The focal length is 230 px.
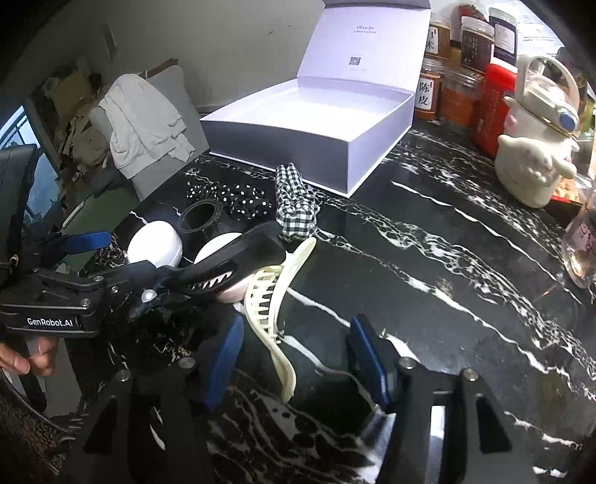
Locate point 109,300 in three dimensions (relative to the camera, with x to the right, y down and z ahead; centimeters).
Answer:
(-10.7, 2.5, 9.7)

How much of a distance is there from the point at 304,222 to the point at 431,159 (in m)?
0.210

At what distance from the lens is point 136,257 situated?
0.152 metres

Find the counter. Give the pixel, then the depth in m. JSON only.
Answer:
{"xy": [428, 238], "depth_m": 0.168}

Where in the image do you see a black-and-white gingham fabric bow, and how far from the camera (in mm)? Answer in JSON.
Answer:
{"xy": [295, 198], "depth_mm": 177}

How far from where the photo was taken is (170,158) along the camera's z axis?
0.738 m

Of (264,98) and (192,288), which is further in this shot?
(264,98)

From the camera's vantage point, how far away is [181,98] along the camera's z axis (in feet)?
2.293

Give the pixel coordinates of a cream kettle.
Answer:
(536, 156)

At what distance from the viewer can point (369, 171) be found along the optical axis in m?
0.223

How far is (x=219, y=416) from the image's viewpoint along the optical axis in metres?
0.112

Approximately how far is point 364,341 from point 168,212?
24.6cm

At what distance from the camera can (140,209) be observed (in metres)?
0.252

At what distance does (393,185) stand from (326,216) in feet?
0.267

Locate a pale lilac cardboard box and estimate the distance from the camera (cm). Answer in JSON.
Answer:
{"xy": [282, 148], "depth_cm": 20.9}

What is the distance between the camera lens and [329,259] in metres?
0.169

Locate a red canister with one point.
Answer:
(497, 100)

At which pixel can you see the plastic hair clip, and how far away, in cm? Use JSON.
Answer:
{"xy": [277, 298], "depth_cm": 14.2}

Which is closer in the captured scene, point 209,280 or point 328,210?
point 209,280

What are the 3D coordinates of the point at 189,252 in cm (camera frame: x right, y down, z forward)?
(-9.7, -0.4, 19.3)

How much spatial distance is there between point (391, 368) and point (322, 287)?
92 millimetres

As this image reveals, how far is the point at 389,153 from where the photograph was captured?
0.805 ft

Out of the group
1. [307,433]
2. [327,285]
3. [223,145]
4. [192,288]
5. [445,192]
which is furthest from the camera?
[223,145]
